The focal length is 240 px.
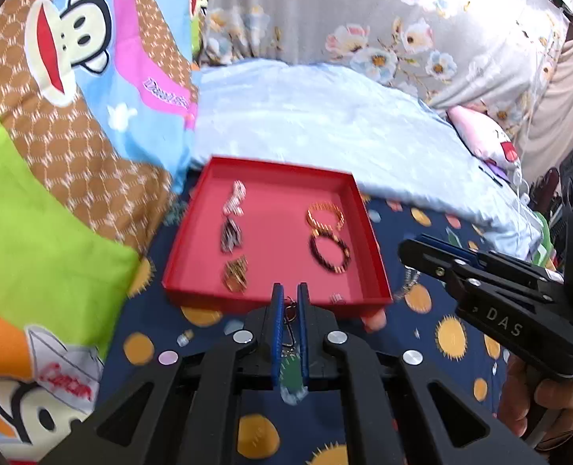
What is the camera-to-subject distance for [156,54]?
0.377 metres

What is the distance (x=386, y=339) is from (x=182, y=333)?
9.24 inches

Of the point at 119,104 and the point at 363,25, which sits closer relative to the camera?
the point at 119,104

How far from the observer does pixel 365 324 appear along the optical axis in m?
0.270

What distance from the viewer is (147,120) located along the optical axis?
33.0 cm

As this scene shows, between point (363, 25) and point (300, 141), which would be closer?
point (300, 141)

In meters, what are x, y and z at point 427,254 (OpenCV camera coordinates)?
(0.091, 0.014, 0.138)

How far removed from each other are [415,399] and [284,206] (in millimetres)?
350

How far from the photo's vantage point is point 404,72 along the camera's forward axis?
870mm

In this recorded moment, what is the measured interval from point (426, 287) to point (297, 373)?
0.769ft

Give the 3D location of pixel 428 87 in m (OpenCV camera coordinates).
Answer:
(0.699, -0.715, 0.894)

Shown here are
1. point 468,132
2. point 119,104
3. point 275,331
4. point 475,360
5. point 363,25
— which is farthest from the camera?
point 468,132

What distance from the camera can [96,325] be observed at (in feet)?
0.573

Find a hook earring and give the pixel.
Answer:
(289,321)

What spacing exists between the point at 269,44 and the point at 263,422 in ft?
3.932

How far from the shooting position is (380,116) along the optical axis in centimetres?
72.4

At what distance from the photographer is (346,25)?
72.8cm

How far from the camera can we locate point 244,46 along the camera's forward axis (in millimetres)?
835
